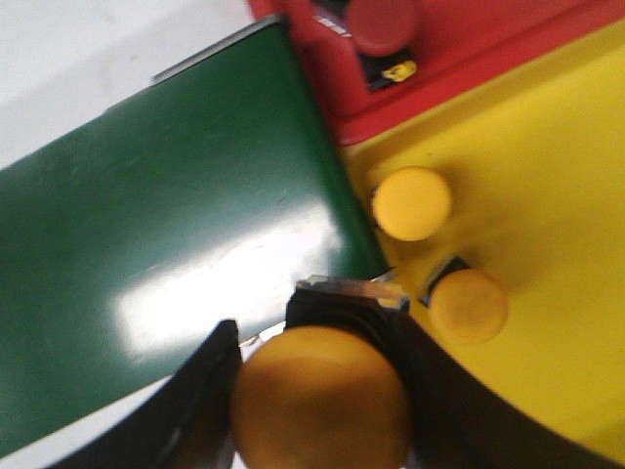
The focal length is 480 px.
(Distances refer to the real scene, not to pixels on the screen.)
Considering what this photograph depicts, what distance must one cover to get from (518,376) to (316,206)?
0.581ft

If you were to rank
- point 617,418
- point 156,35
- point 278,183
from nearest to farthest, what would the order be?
1. point 278,183
2. point 617,418
3. point 156,35

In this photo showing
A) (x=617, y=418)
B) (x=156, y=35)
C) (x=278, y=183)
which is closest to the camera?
(x=278, y=183)

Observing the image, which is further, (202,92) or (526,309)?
(526,309)

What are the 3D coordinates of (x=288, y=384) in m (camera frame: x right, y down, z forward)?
(-0.004, 0.031, 0.092)

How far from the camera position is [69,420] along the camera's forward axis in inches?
10.91

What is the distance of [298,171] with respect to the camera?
26.0 cm

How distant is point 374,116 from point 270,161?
7.4cm

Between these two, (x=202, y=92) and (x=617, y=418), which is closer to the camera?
(x=202, y=92)

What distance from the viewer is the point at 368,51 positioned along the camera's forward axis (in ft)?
0.816

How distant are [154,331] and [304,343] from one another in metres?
0.197

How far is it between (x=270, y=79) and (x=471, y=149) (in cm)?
14.0

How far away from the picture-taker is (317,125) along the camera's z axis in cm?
26.2

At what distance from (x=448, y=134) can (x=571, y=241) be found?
10.3 centimetres

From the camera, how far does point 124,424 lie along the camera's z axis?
0.239ft

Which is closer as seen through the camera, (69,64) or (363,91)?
(363,91)

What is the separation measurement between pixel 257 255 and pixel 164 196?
6.2 cm

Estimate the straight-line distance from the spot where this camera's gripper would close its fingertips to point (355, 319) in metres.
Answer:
0.012

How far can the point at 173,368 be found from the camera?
269 mm

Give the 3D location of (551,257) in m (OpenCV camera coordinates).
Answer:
(0.154, 0.022, 0.309)

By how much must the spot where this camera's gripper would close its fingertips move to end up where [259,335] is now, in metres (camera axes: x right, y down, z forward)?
(-0.031, 0.030, 0.148)

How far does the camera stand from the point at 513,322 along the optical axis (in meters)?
0.312

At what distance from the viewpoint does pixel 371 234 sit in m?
0.259

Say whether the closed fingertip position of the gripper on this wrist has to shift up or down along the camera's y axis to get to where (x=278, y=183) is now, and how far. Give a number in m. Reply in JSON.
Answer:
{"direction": "up", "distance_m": 0.054}

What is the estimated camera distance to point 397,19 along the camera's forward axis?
24.5cm

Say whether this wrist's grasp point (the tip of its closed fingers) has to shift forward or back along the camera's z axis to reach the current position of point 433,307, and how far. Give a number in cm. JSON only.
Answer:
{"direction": "forward", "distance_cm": 12.7}

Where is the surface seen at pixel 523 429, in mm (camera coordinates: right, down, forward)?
(30, 29, 68)
